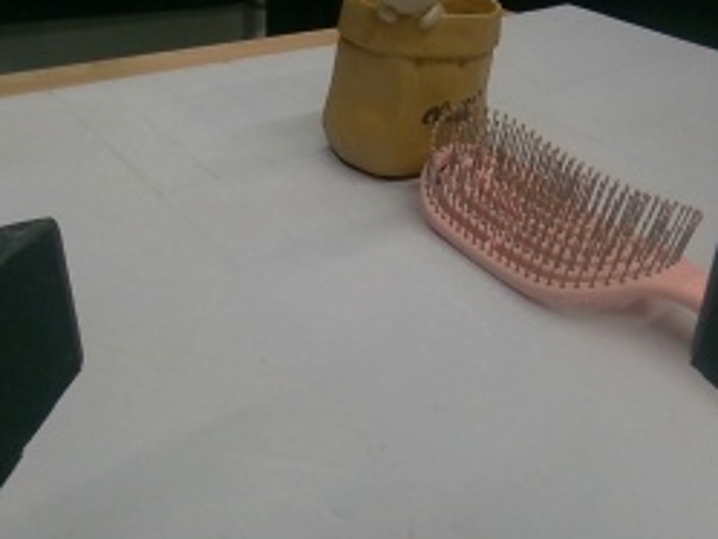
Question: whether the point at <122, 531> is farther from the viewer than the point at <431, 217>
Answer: nope

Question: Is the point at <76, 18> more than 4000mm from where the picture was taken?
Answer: nope

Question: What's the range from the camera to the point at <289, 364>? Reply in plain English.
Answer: Estimated at 200mm.

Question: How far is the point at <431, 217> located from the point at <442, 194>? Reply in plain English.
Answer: I get 12mm.

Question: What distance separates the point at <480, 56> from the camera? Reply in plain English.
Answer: Looks like 296mm.

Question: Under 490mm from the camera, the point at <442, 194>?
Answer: yep

